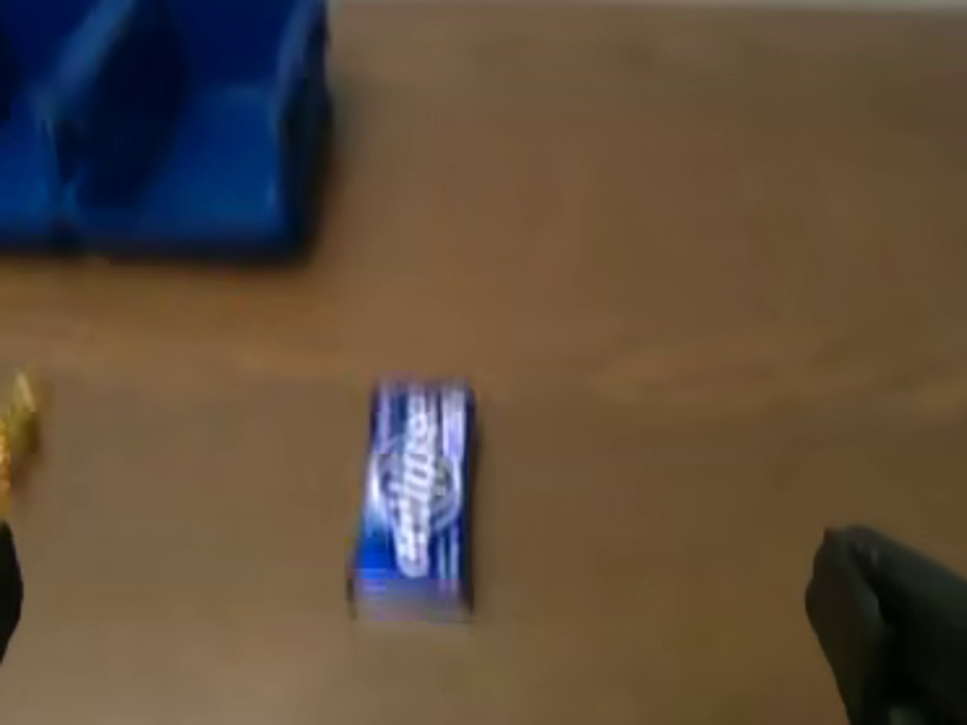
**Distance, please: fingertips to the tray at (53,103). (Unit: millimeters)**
around 309 millimeters

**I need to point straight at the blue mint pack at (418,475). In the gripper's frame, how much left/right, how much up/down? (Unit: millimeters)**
left: 4 millimeters; down: 116 millimeters

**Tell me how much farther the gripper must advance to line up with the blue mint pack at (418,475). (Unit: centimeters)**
around 13.6 centimeters

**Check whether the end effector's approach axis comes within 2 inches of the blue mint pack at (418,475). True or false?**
false

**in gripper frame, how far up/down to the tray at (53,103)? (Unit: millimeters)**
down: 34 millimeters

